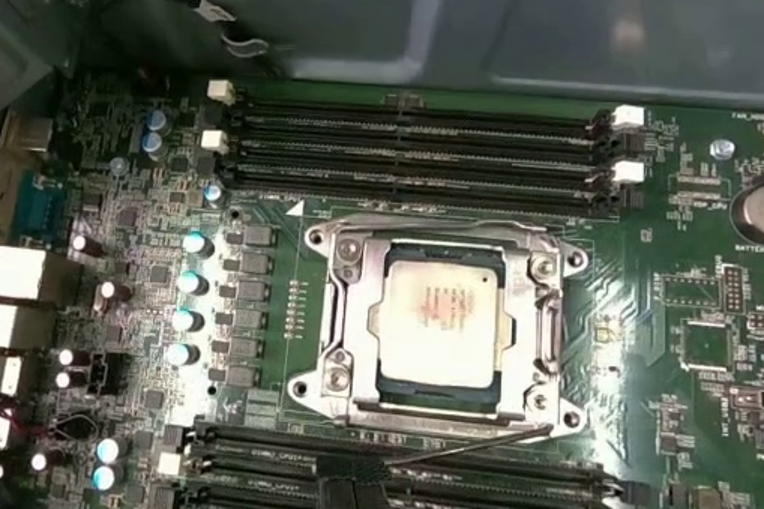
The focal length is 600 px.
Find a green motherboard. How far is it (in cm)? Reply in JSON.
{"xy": [676, 311], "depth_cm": 20.8}
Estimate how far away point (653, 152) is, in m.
0.220
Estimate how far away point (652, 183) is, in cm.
21.8
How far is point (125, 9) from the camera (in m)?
0.200
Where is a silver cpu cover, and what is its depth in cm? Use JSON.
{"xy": [443, 308], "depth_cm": 20.8}
